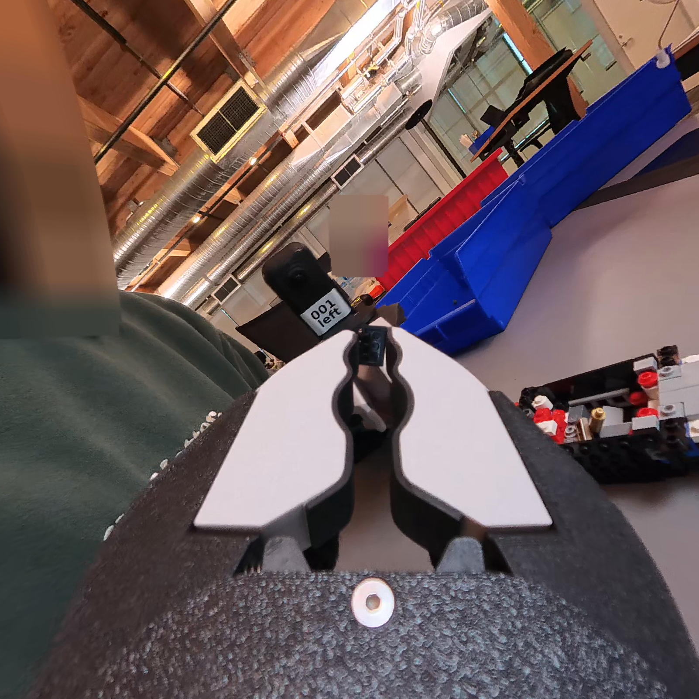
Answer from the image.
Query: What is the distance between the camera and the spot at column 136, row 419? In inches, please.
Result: about 10.7 in
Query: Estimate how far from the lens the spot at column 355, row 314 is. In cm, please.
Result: about 31.9 cm
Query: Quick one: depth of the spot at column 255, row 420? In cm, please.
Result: about 8.7 cm
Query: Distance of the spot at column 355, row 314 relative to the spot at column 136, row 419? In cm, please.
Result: about 19.0 cm
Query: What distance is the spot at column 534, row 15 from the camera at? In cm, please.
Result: about 487.6 cm
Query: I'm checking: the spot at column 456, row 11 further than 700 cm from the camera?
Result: no
